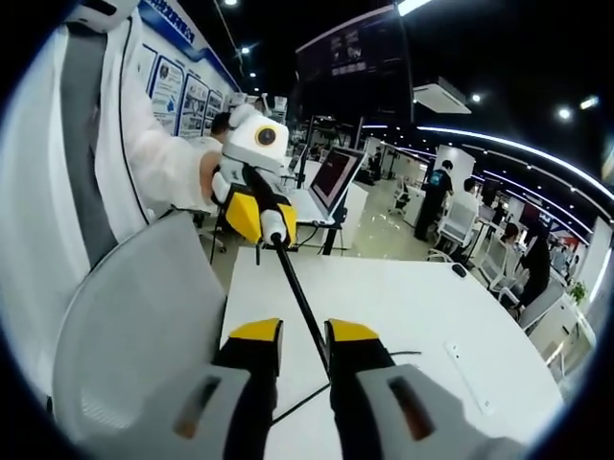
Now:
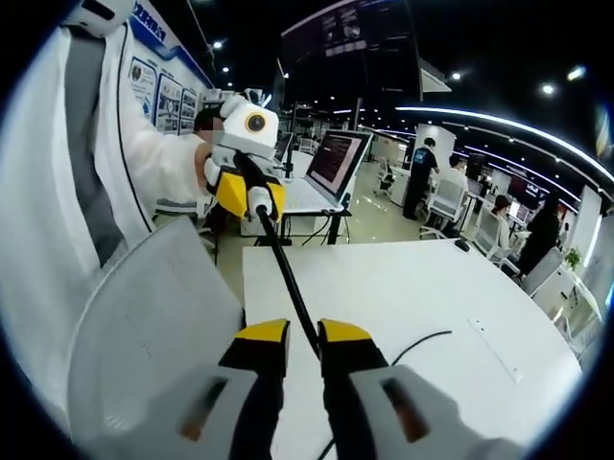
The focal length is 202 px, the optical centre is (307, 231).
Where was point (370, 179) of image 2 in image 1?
[387, 197]
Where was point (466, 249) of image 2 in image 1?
[462, 274]
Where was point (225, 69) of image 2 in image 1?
[253, 74]
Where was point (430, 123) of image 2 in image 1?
[450, 144]
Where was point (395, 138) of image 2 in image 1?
[417, 158]
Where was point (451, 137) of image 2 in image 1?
[470, 160]
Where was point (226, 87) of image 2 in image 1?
[253, 92]
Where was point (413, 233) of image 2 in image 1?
[421, 255]
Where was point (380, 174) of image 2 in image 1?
[396, 193]
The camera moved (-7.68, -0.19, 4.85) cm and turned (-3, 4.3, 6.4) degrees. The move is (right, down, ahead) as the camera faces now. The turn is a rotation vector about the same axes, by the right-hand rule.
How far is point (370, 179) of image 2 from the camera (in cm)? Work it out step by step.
Same point in image 1: (387, 197)
Lens distortion: small
Corrected for the turn = (387, 197) rotated by (3, -4.3, -6.4) degrees = (366, 179)
Disparity in x = 366 - 370 = -4 px, too small to triangulate
Depth ≈ 493.2 cm
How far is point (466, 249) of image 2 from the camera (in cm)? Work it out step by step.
Same point in image 1: (462, 274)
Lens distortion: too large to triangulate
Depth ≈ 81.0 cm
